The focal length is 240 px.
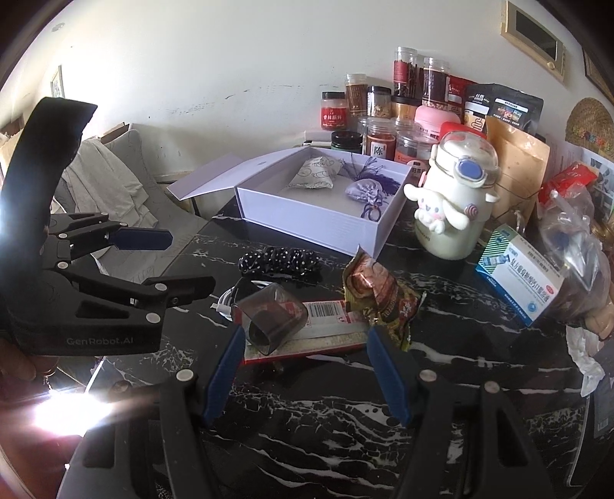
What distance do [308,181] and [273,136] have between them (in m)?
0.37

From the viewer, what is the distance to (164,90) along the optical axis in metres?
0.61

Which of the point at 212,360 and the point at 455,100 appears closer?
the point at 212,360

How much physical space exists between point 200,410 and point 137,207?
0.96 meters

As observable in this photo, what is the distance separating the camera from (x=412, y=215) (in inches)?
14.50

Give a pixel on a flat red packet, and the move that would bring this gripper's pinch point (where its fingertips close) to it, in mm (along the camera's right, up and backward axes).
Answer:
(326,330), offset (19, -24, -84)

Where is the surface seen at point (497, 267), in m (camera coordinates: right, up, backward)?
(0.253, -0.003, -0.233)

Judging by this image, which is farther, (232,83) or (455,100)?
(232,83)

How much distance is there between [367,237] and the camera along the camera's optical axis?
10.64 inches

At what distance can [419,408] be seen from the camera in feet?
0.20

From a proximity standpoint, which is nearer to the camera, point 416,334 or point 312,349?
point 312,349

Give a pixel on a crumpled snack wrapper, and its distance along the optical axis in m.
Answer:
(380, 295), 0.203 m

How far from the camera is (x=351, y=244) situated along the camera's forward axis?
29.1cm

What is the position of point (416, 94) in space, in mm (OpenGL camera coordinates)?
(278, 425, -423)

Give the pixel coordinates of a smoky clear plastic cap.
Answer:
(271, 320)

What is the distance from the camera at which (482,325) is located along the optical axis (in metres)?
0.21

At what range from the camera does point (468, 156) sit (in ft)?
0.61

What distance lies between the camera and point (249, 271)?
0.28m

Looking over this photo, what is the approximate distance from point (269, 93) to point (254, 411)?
29.83 inches

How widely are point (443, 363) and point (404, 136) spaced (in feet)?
1.28
